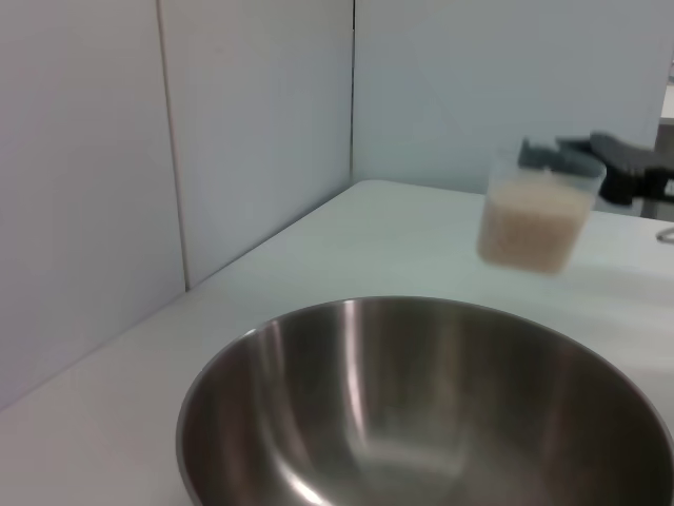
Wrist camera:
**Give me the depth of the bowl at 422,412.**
~15.9 inches

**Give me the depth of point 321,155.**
~32.3 inches

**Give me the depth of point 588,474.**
~13.1 inches

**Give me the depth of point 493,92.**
~32.3 inches

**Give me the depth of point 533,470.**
~14.3 inches

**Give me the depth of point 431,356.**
~16.1 inches

